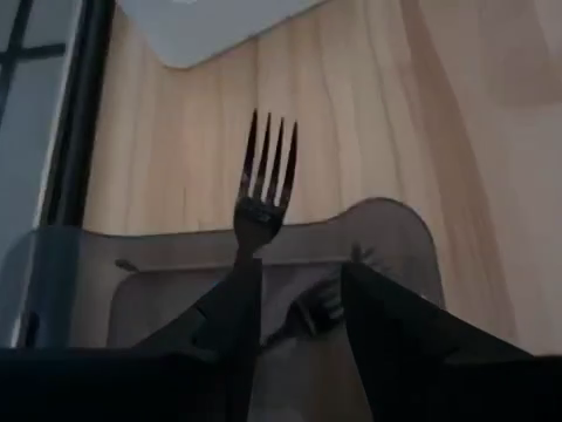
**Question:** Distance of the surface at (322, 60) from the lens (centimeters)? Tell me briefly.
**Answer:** Roughly 28.8 centimetres.

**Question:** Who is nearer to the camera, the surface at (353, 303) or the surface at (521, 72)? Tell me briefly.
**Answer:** The surface at (353, 303) is the nearer one.

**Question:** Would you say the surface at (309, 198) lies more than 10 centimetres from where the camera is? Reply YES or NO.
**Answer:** YES

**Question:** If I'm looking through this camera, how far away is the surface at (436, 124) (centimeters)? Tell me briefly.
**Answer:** I'd say 25.7 centimetres.

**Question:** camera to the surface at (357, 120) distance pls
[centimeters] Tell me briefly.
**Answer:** The surface at (357, 120) sits about 26.7 centimetres away.

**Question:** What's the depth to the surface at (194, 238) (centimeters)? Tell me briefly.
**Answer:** It's roughly 24.9 centimetres from the lens.

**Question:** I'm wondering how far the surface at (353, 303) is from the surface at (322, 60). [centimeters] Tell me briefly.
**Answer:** 23.7 centimetres

